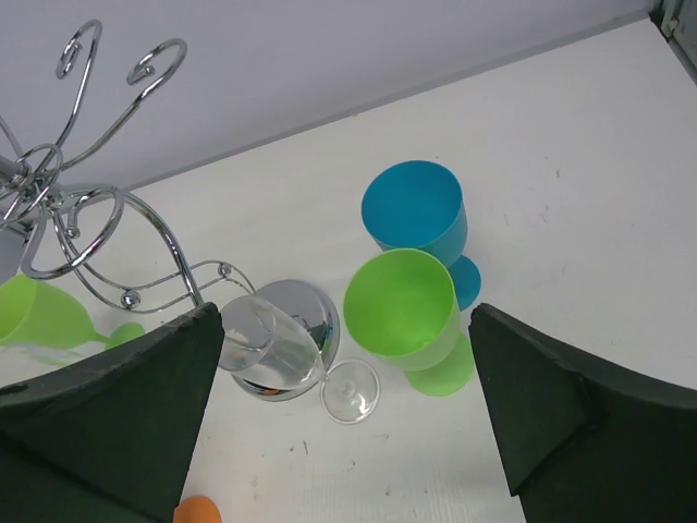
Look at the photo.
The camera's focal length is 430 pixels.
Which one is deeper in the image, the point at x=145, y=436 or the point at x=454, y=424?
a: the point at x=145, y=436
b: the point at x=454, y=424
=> b
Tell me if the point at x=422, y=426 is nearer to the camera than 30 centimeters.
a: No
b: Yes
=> a
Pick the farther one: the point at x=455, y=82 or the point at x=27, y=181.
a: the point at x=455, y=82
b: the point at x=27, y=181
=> a
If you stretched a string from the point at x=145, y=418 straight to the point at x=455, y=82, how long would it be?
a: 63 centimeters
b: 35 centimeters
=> a
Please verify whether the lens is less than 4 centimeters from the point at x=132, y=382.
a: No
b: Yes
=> a
